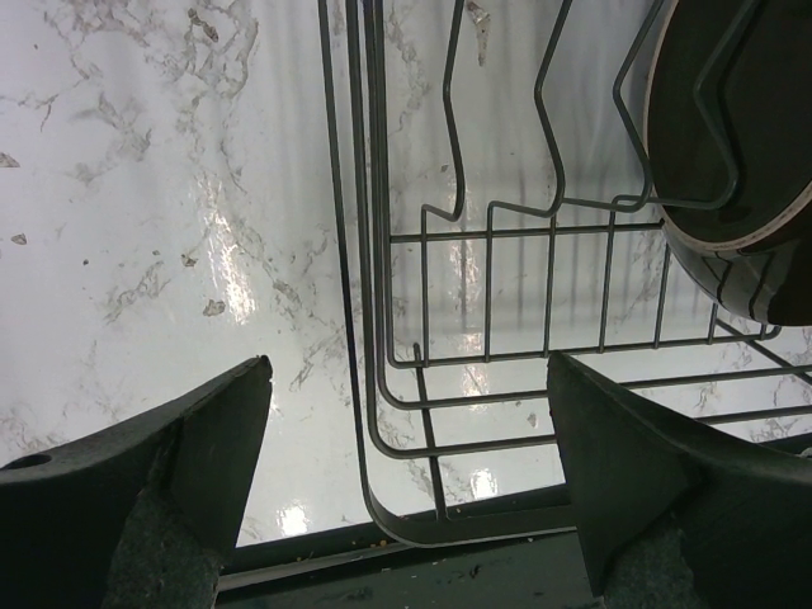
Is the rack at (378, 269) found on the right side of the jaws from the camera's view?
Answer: Nope
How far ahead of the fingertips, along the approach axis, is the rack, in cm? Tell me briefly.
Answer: 8.4 centimeters.
